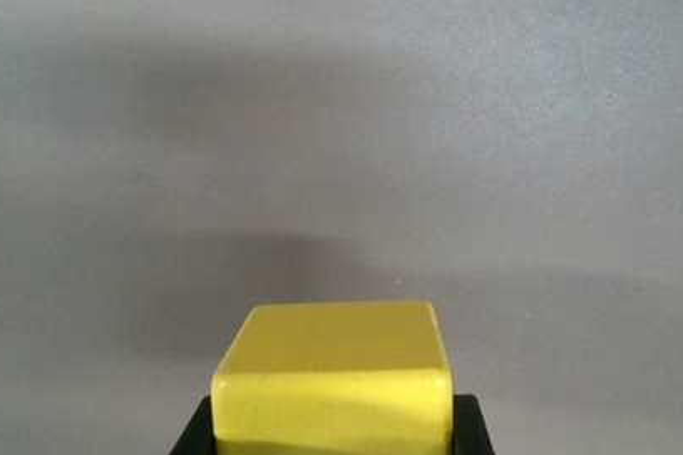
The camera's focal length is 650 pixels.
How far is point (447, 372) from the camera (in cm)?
13.6
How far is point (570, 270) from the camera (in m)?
0.253
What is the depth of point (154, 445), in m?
0.266
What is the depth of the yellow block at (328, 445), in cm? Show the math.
True size ≈ 4.8 cm
Edges: (218, 448), (449, 442)
Apparent size = sqrt((449 - 218)^2 + (448 - 442)^2) = 231 px
Depth = focal length * true size / apparent size = 650 * 4.8 / 231 = 13.5 cm
